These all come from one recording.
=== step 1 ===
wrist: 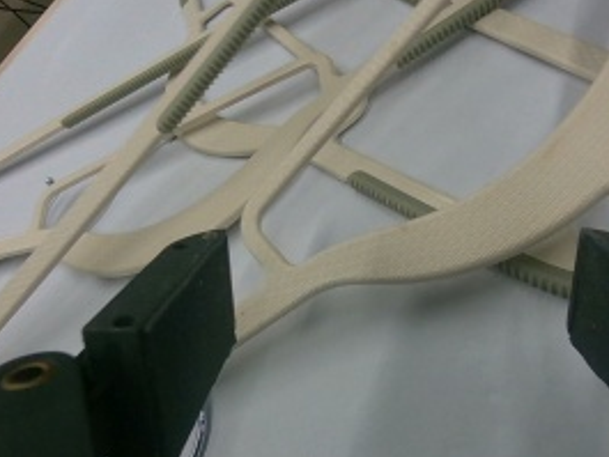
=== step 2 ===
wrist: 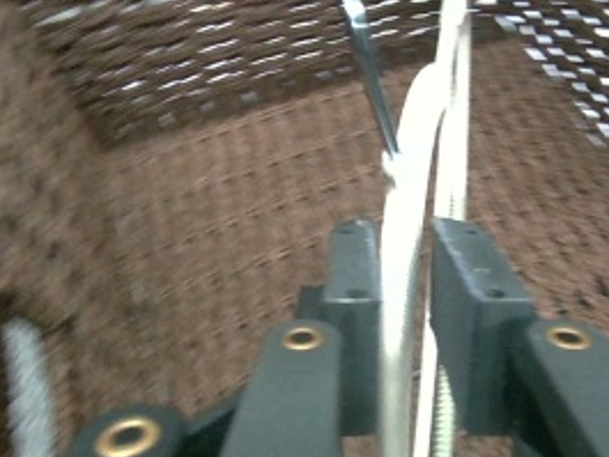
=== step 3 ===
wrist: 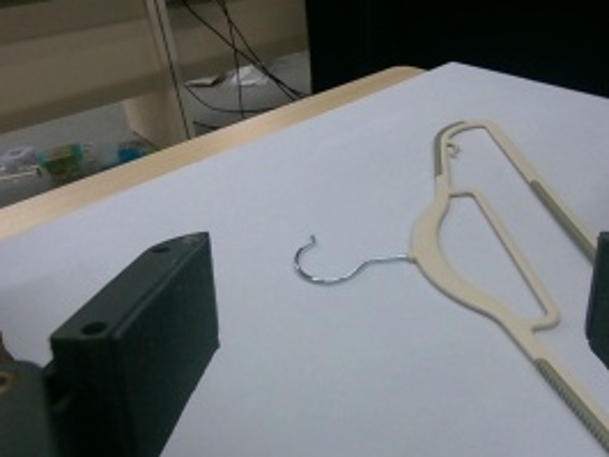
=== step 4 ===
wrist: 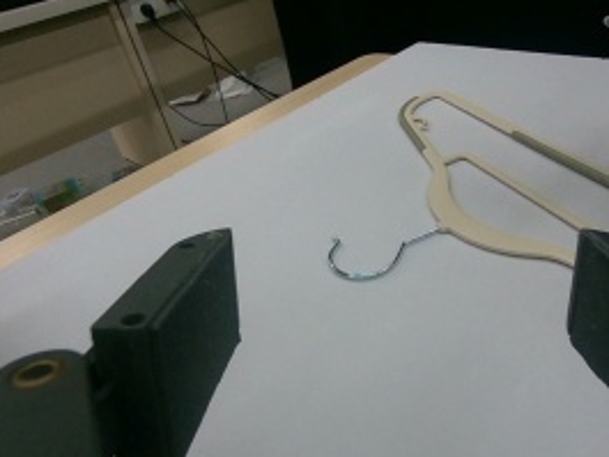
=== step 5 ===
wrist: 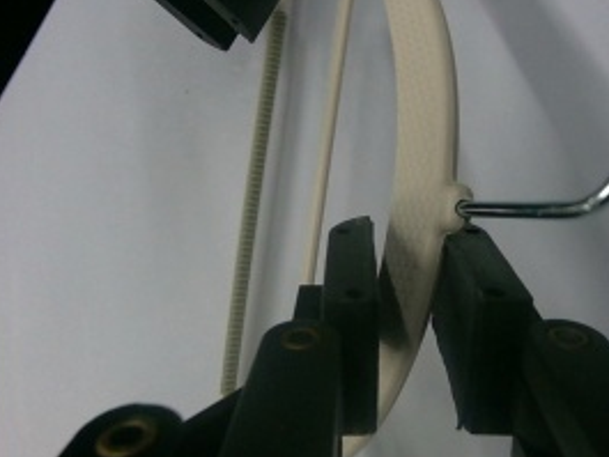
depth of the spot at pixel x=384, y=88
The depth is 17.4 centimeters.

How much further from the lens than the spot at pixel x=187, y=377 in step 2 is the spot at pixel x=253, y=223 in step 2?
I'd say 3.5 centimeters.

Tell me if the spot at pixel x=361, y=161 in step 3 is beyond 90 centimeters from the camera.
No

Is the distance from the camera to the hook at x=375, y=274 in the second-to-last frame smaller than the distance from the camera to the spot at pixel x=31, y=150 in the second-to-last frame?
Yes

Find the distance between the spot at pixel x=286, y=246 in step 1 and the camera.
I'd say 17.0 centimeters.

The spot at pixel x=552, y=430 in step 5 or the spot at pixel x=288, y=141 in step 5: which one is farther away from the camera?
That would be the spot at pixel x=288, y=141 in step 5.

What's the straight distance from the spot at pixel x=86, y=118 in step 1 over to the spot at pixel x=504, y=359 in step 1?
Just about 25.5 centimeters.

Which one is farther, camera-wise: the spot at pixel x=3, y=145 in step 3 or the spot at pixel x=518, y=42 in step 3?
Farther: the spot at pixel x=3, y=145 in step 3

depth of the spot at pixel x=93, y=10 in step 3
Approximately 150.9 centimeters.

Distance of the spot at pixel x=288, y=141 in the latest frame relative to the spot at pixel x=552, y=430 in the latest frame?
About 16.5 centimeters.

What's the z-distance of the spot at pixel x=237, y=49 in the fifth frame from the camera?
Estimated at 24.1 centimeters.

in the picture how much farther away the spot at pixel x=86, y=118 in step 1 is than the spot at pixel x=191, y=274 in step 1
It's 20.1 centimeters deeper.

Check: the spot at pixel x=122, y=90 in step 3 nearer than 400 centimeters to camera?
Yes

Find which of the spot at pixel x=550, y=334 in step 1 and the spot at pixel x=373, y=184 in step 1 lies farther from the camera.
The spot at pixel x=373, y=184 in step 1 is the more distant one.

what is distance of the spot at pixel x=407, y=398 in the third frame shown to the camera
It's about 24.6 centimeters away.

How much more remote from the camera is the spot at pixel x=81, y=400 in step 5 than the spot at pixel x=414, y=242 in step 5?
Around 21.2 centimeters deeper.

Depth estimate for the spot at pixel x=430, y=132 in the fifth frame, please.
9.5 centimeters from the camera.

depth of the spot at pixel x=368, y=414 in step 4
Close to 23.2 centimeters.

